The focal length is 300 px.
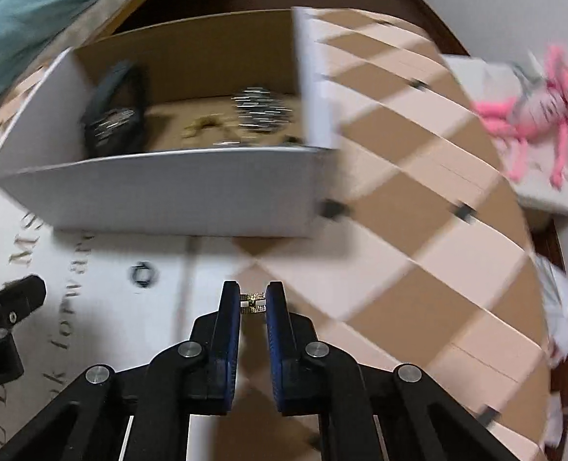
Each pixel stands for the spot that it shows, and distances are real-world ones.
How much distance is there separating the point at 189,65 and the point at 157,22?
1463 millimetres

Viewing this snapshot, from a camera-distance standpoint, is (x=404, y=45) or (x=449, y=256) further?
(x=404, y=45)

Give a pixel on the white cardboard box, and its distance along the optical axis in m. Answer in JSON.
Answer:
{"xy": [177, 194], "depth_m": 0.120}

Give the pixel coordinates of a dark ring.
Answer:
(143, 273)

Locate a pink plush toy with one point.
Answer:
(543, 111)

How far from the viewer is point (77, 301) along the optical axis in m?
0.143

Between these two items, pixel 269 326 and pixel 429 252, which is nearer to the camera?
pixel 269 326

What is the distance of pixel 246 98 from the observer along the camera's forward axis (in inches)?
7.66

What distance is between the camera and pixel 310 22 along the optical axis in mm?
134

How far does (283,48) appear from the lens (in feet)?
0.559

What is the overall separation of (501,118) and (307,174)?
680mm

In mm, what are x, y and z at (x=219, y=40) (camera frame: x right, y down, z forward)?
(-39, -123, 164)

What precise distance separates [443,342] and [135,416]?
0.138 metres

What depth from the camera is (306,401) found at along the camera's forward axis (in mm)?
70

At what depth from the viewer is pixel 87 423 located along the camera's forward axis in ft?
0.151

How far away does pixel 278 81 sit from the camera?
0.195m

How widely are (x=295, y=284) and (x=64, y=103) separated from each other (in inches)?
7.88

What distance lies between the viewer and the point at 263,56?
0.176 meters

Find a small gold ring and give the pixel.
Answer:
[253, 303]

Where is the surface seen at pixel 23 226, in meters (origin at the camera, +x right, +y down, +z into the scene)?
(-0.198, 0.000, 0.166)

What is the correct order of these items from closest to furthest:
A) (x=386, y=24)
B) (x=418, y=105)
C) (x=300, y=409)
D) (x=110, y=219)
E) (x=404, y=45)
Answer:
1. (x=300, y=409)
2. (x=110, y=219)
3. (x=418, y=105)
4. (x=404, y=45)
5. (x=386, y=24)

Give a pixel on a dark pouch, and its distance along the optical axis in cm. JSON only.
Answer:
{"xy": [115, 111], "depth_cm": 20.7}
